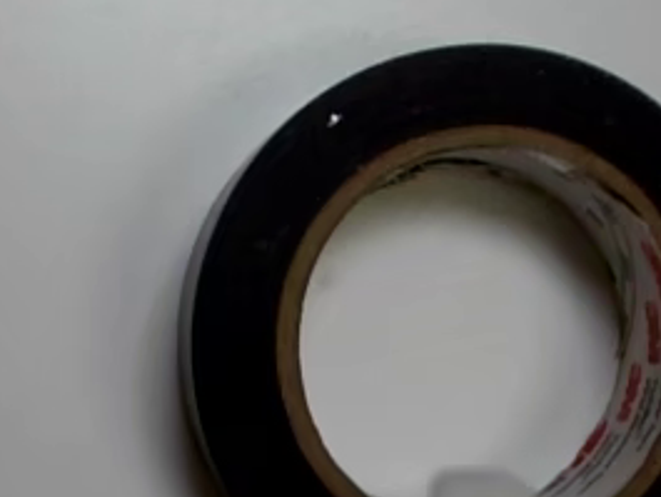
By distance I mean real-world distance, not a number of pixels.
* **dist the spot at column 125, row 423 to the spot at column 507, row 285:** 0.08 m
* **lens-to-tape roll near column 250, row 373 distance:** 0.11 m
* **the spot at column 435, row 121 / the spot at column 512, row 218 distance:** 0.03 m
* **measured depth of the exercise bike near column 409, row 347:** not in this picture
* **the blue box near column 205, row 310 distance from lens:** no blue box in this image
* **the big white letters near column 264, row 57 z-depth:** big white letters not visible
